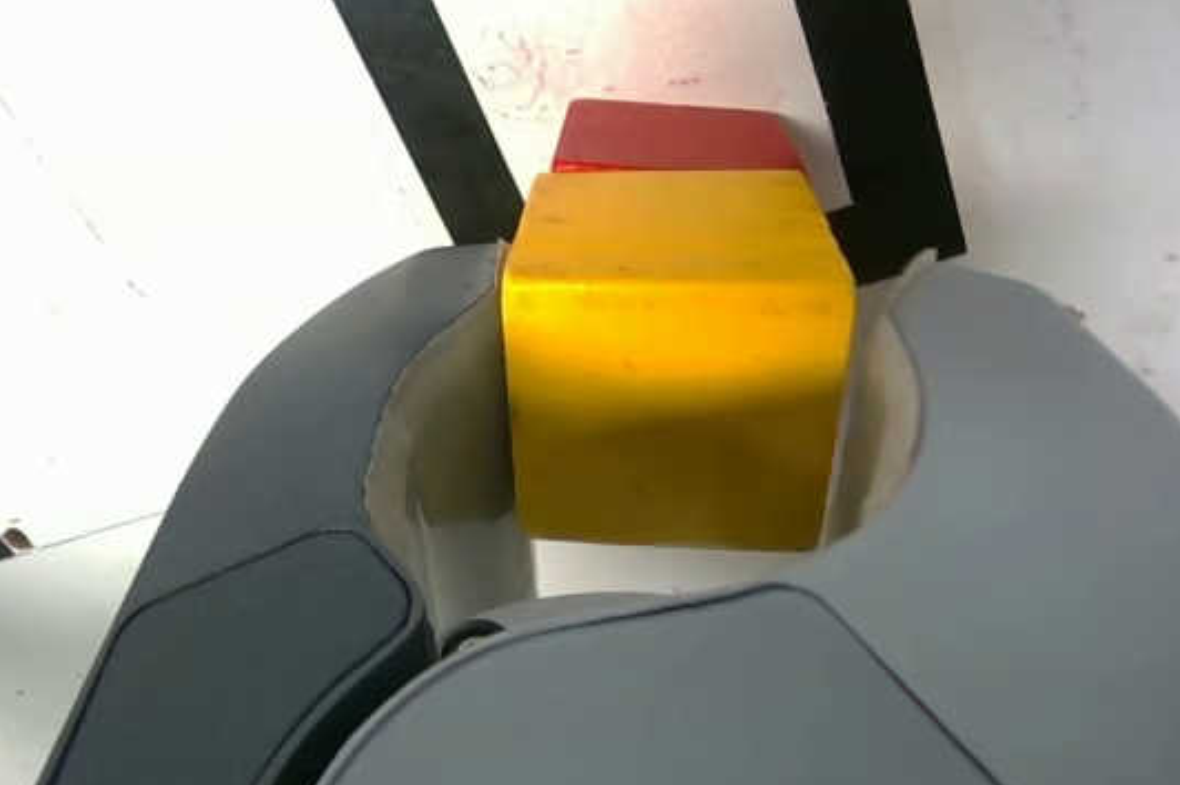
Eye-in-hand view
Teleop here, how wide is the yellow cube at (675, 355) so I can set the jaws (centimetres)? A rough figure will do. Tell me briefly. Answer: 4 cm, roughly.
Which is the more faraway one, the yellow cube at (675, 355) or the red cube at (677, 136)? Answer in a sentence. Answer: The red cube is the farther one.
